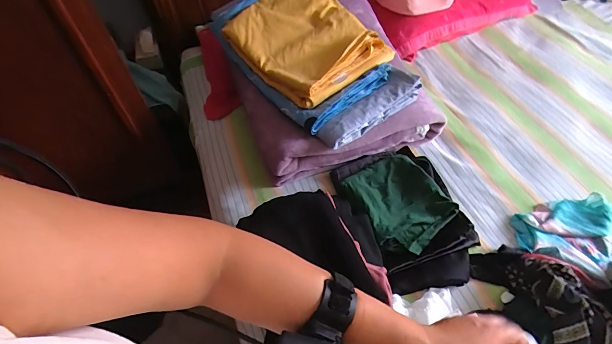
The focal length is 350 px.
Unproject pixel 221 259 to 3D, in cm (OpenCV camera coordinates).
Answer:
(-7.4, 7.7, 30.9)

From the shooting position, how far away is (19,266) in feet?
0.70

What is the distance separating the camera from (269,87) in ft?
3.07

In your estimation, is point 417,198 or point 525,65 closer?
point 417,198

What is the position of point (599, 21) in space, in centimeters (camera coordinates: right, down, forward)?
(114.8, -59.1, 137.6)

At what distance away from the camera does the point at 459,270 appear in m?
0.77

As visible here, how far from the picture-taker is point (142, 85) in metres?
1.10

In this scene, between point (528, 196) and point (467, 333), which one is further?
point (528, 196)

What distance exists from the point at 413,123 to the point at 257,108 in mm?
418

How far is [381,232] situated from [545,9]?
127.9 cm

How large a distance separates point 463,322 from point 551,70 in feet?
3.94

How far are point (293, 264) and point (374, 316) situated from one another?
0.304ft

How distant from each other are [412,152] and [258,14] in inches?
22.69

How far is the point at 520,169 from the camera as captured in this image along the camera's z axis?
3.118 ft

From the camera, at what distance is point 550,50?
4.224 feet

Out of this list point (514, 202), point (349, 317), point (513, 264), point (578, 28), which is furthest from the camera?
point (578, 28)

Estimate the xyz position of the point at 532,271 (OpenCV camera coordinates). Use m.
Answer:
(0.471, 0.206, 0.731)

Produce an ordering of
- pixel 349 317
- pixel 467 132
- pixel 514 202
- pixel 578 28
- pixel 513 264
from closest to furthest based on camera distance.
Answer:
pixel 349 317 → pixel 513 264 → pixel 514 202 → pixel 467 132 → pixel 578 28

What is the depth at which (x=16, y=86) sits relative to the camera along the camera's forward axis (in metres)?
0.83

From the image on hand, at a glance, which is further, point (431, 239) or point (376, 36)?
point (376, 36)

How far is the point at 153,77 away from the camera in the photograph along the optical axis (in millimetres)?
1170

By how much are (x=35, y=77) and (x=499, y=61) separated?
55.38 inches

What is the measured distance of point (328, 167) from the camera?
958 millimetres
